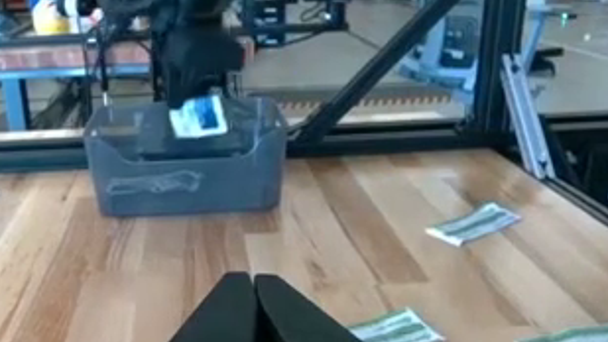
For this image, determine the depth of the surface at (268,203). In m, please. 0.630
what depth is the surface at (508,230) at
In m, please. 0.597
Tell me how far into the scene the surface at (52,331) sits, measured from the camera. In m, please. 0.419
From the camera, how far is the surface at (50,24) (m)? 2.219
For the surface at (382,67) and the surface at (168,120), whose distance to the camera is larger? surface at (382,67)
